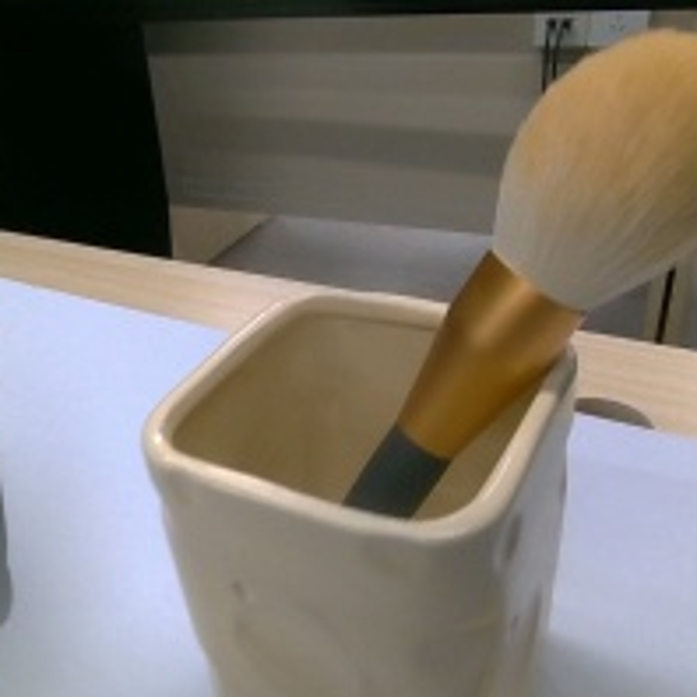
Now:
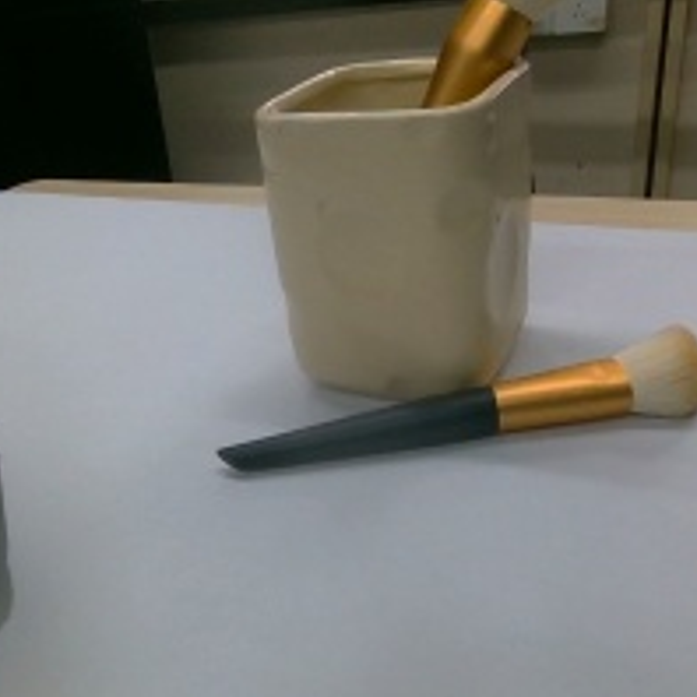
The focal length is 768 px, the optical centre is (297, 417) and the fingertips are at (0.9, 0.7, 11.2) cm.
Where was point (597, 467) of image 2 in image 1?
out of view
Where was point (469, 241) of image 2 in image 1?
[463, 689]
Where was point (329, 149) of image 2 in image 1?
[250, 532]
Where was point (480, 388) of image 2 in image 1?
out of view
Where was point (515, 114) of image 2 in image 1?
[546, 475]
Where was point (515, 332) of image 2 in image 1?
out of view
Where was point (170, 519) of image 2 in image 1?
out of view
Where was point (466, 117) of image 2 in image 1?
[461, 547]
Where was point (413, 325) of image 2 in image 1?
out of view
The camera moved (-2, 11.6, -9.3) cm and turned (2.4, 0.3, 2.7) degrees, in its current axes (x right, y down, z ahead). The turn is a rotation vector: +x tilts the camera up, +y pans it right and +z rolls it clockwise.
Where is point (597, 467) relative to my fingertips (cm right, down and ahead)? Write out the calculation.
Match in image 1: out of view, so can't triangulate
Depth by eye ~ 24.8 cm
Right of the camera = (x - centre x) * depth / focal length = (597 - 297) * 24.8 / 768 = 9.7 cm
Down from the camera = (y - centre y) * depth / focal length = (467 - 417) * 24.8 / 768 = 1.6 cm
Offset = (right, down, depth) - fingertips = (9.7, 1.6, 24.8) - (0.9, 0.7, 11.2) = (8.8, 0.9, 13.6) cm
Would closing now pinch that exact spot? no
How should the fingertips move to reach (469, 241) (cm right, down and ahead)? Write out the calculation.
Match in image 1: (463, 689)
Lens distortion: small
Corrected for the turn = (463, 689) rotated by (-2.4, -0.3, -2.7) degrees = (475, 717)
Shift in y = 717 - 241 = 476 px
Pixels from centre = 717 - 417 = 300 px
Depth = (focal length * move down - pixels from centre * move ahead) / shift = (768 * 11.6 - 300 * (-9.3)) / 476 = (8908.8 - (-2790)) / 476 = 11698.8 / 476 = 24.6 cm
Right of the camera = (x - centre x) * depth / focal length = (469 - 297) * 24.6 / 768 = 5.5 cm
Down from the camera = (y - centre y) * depth / focal length = (241 - 417) * 24.6 / 768 = -5.6 cm
Offset = (right, down, depth) - fingertips = (5.5, -5.6, 24.6) - (0.9, 0.7, 11.2) = (4.6, -6.3, 13.4) cm
Would closing now pinch that exact spot? no
